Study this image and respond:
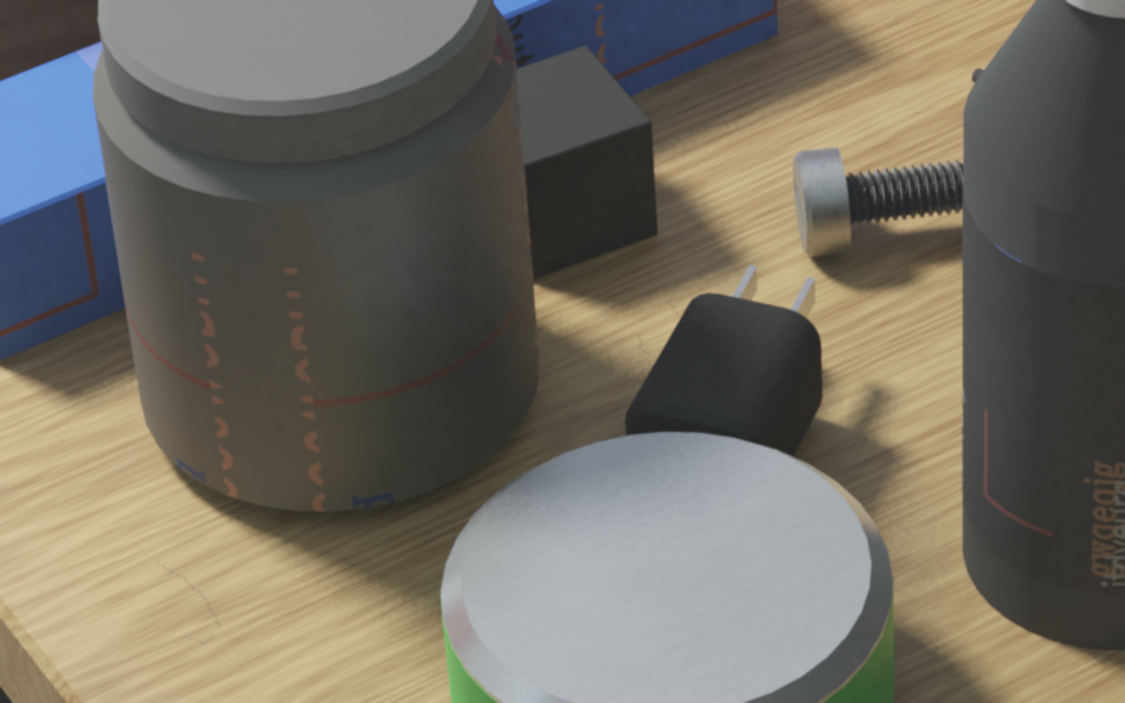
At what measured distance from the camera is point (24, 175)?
94.0 centimetres

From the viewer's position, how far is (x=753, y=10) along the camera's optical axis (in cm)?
101.3

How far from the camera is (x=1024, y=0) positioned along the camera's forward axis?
3.369 ft

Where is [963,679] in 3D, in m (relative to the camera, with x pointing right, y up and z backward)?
(0.077, -0.063, -0.862)

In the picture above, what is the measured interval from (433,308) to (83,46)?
159 mm

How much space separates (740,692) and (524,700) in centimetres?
4.0

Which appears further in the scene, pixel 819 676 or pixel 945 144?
pixel 945 144

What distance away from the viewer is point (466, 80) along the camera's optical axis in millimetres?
857

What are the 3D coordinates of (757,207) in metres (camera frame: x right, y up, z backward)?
(0.042, 0.031, -0.975)

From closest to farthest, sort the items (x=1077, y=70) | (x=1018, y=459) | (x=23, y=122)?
(x=1077, y=70), (x=1018, y=459), (x=23, y=122)

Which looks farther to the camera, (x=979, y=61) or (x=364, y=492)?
(x=979, y=61)

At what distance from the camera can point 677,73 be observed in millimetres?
1011

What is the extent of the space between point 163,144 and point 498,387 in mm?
91

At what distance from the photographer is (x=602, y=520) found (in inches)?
33.49

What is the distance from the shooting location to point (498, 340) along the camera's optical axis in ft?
2.939

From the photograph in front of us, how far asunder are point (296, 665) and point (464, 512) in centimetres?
5.3

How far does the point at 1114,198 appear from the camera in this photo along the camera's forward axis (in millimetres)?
796

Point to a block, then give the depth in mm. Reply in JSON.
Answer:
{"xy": [583, 162], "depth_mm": 947}
